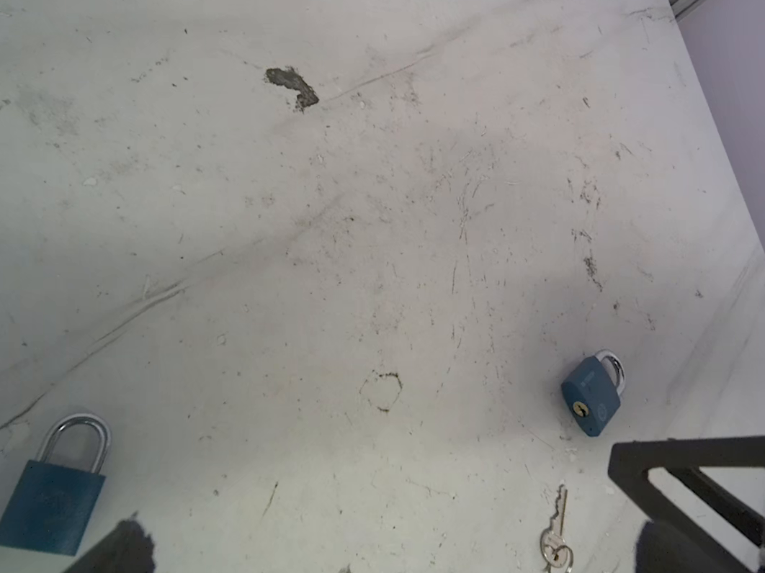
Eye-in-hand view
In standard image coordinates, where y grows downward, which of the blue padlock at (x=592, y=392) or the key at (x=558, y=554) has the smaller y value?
the blue padlock
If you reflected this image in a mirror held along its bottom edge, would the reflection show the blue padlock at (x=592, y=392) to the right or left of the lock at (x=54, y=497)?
right
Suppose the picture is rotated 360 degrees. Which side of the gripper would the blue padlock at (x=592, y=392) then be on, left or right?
right
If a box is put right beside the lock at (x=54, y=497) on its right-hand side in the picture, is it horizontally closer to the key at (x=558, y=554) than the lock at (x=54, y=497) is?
yes
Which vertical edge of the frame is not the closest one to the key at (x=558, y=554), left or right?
left
